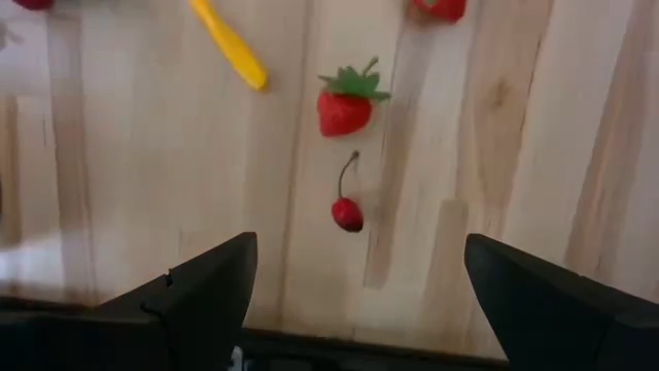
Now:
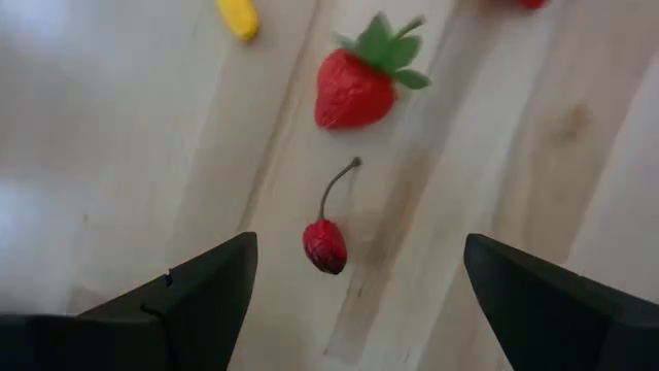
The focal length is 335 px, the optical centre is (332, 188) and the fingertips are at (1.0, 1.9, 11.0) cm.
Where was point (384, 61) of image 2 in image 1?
[359, 91]
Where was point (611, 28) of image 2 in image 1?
[512, 20]
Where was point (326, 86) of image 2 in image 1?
[324, 114]
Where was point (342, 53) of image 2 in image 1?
[330, 93]
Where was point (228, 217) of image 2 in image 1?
[277, 207]
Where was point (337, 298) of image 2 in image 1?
[362, 247]
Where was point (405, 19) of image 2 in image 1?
[366, 60]
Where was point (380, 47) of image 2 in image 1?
[355, 84]
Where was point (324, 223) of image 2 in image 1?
[343, 200]
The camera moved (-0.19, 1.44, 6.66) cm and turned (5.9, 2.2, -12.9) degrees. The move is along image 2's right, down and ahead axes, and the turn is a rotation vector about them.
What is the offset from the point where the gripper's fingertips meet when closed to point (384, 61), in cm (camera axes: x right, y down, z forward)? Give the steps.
Match in image 1: (359, 91)
Lens distortion: small
With the camera's turn undone = (359, 91) rotated by (-5.9, -2.2, 12.9) degrees = (362, 134)
Shift in y = 134 − 61 = 73 px
Pixels from centre = 134 − 188 = -54 px
Depth = (focal length × move down − pixels from centre × move ahead) ÷ shift = (335 × 1.44 − (-54) × 6.66) ÷ 73 = (482.4 − (-359.64)) ÷ 73 = 842.04 ÷ 73 = 11.5 cm
Right of the camera = (x − centre x) × depth ÷ focal length = (384 − 332) × 11.5 ÷ 335 = 1.8 cm
Down from the camera = (y − centre y) × depth ÷ focal length = (61 − 188) × 11.5 ÷ 335 = -4.4 cm
Offset = (right, down, depth) − fingertips = (1.8, -4.4, 11.5) − (1.0, 1.9, 11.0) = (0.8, -6.3, 0.5) cm
Between the fingers? no
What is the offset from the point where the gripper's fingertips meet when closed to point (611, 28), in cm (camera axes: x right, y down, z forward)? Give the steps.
Match in image 1: (512, 20)
Lens distortion: small
With the camera's turn undone = (512, 20) rotated by (-5.9, -2.2, 12.9) degrees = (516, 103)
Shift in x = 516 − 611 = -95 px
Pixels from centre = 516 − 332 = 184 px
Depth = (focal length × move right − pixels from centre × move ahead) ÷ shift = (335 × (-0.19) − 184 × 6.66) ÷ (-95) = (-63.65 − 1225.44) ÷ (-95) = -1289.09 ÷ (-95) = 13.6 cm
Right of the camera ≈ 11.5 cm
Down from the camera ≈ -6.6 cm
Offset = (right, down, depth) − fingertips = (11.5, -6.6, 13.6) − (1.0, 1.9, 11.0) = (10.5, -8.5, 2.6) cm
Between the fingers? no
